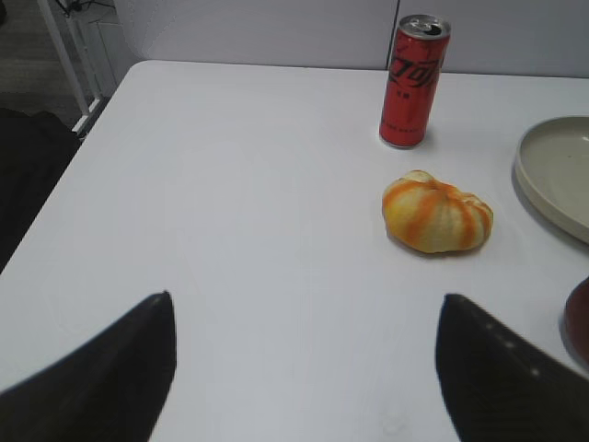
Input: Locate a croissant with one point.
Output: (436,212)
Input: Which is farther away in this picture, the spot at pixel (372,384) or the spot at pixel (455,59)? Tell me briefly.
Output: The spot at pixel (455,59), I'd say.
